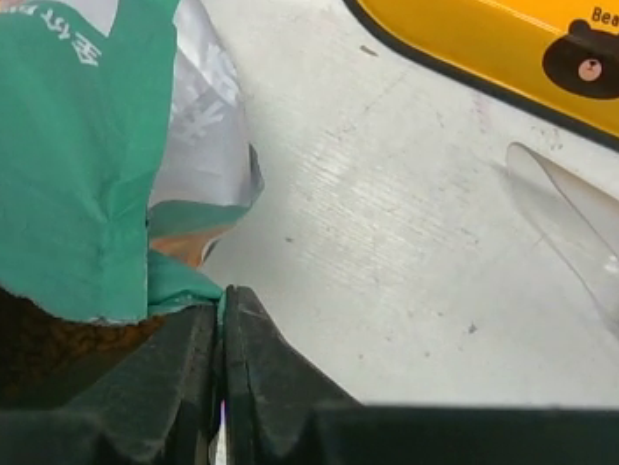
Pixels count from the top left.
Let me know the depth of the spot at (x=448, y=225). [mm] ~437 millimetres
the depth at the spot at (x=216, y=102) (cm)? ~20.8 centimetres
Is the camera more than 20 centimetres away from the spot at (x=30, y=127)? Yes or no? No
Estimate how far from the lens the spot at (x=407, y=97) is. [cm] ~44.6 centimetres
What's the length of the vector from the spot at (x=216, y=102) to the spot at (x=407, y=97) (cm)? ~25.9 centimetres
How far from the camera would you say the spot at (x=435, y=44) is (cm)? ~43.9 centimetres
